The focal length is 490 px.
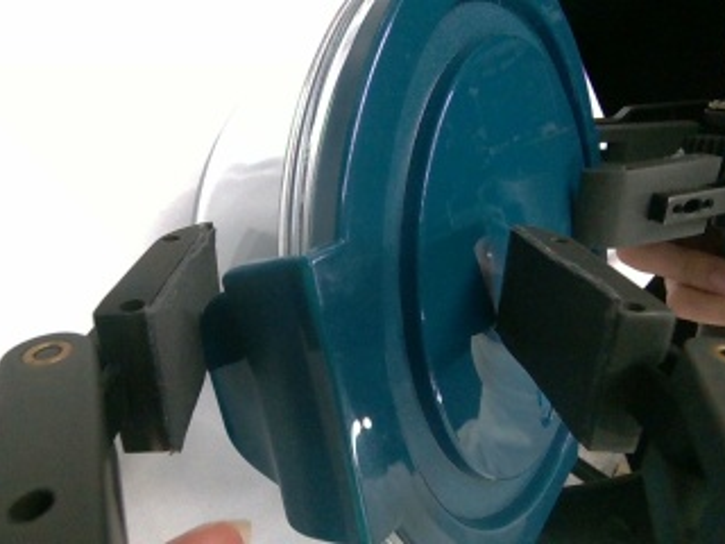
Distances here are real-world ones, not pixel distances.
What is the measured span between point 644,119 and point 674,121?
0.012 m

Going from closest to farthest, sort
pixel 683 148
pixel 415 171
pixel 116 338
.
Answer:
pixel 116 338, pixel 415 171, pixel 683 148

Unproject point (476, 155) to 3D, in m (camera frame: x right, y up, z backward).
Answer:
(0.024, 0.024, -0.104)

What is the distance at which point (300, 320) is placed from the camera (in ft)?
0.249

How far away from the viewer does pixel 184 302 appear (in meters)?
0.083

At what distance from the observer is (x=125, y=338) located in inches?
2.76

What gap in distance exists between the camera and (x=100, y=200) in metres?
0.134

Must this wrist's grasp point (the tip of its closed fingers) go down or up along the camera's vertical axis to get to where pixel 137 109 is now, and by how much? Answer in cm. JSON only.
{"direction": "up", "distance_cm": 4.6}

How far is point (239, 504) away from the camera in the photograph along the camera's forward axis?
141 millimetres

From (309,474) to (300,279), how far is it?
0.114ft

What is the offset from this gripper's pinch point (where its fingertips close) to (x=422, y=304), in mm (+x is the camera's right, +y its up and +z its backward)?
(14, -11, 18)

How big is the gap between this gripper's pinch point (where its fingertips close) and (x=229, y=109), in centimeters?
9.7

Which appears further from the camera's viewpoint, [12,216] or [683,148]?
[683,148]

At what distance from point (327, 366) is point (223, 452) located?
0.271ft

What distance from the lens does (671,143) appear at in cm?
19.6

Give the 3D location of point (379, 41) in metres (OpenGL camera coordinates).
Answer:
(0.003, 0.039, -0.084)

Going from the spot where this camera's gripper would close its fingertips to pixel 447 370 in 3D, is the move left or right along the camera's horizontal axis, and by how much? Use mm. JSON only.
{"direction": "right", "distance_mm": 19}

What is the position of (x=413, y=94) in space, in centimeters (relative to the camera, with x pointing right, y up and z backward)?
(0.9, 3.3, -9.1)

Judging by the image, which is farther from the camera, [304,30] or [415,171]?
[304,30]

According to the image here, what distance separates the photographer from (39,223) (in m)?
0.121

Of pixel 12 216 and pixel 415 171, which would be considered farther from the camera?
pixel 12 216

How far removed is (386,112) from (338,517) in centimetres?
6.9

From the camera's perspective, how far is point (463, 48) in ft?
0.334

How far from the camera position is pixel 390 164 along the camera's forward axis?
0.087m

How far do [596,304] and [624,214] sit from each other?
0.263ft

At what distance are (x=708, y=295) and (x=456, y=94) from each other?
0.174m

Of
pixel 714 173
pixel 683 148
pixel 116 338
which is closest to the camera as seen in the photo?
pixel 116 338
